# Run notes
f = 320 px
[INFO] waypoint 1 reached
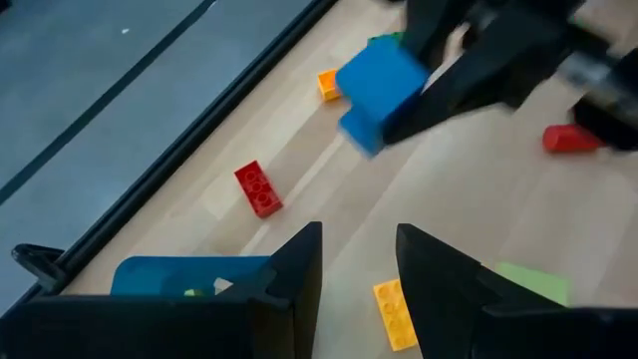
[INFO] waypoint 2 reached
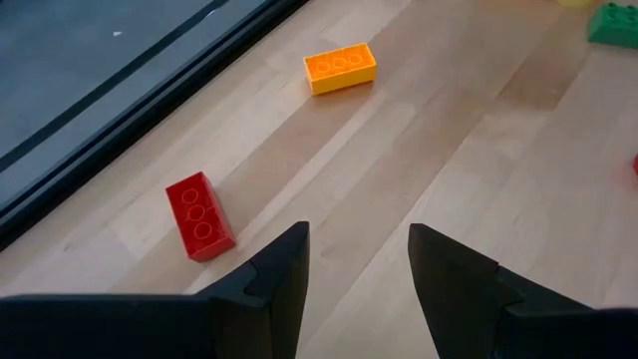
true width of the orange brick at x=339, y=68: 3.8 cm
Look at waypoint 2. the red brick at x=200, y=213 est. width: 3.6 cm
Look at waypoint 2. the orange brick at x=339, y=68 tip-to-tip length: 6.8 cm
